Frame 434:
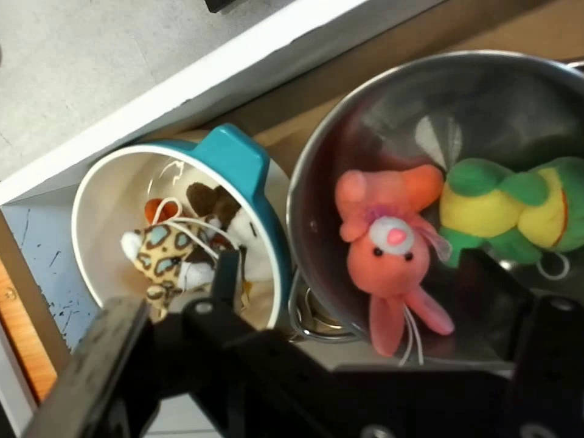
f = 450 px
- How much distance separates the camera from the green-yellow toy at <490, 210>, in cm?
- roughly 17.9 cm
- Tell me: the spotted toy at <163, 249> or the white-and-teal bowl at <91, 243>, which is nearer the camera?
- the spotted toy
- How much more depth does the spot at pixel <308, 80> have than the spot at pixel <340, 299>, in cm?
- roughly 4.0 cm
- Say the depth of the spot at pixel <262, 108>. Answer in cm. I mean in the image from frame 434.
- roughly 25.0 cm
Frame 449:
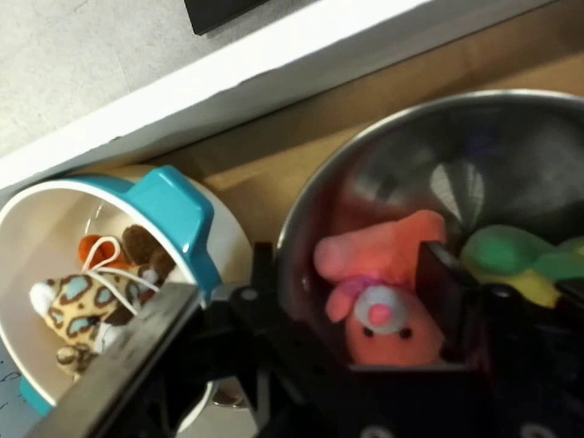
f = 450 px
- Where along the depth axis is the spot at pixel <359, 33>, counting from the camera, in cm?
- roughly 12.1 cm
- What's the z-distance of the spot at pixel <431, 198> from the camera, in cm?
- roughly 17.9 cm
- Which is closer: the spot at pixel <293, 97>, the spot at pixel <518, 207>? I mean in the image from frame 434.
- the spot at pixel <518, 207>
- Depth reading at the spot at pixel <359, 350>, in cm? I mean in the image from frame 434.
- roughly 23.5 cm
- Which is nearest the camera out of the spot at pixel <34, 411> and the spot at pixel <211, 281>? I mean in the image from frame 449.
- the spot at pixel <211, 281>
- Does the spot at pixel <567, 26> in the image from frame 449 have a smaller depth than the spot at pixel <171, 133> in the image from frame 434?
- yes
